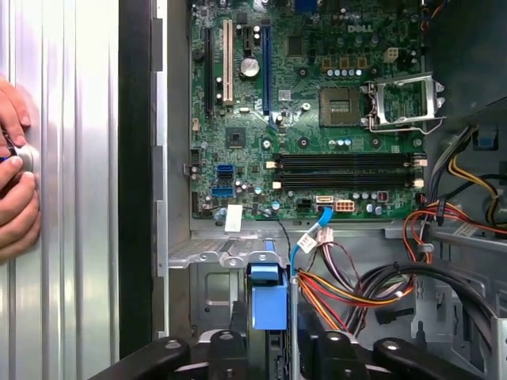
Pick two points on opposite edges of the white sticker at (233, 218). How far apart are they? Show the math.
Physical span ≈ 2.4 cm
Edge pixels: (233, 204), (233, 231)
Span in the image = 231 − 204 = 27 px
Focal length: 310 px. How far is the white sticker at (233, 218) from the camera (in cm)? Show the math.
Distance from the camera = focal length × physical span ÷ span in the image = 310 × 2.4 ÷ 27 = 27.6 cm
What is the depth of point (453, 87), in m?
0.285
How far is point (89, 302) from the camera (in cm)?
35.5
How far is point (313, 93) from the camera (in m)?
0.329
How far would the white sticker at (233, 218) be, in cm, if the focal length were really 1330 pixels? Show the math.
Distance from the camera = focal length × physical span ÷ span in the image = 1330 × 2.4 ÷ 27 = 118.2 cm
